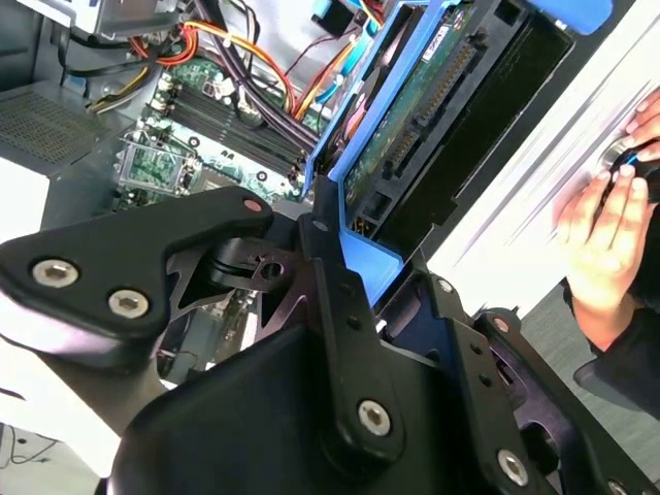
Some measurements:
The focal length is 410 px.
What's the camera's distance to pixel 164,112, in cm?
38.0cm.
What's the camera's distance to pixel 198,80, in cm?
37.6cm.
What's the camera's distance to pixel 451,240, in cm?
48.8cm.
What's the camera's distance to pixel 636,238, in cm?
41.1cm.
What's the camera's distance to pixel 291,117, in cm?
33.3cm.
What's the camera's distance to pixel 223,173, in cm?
42.2cm.
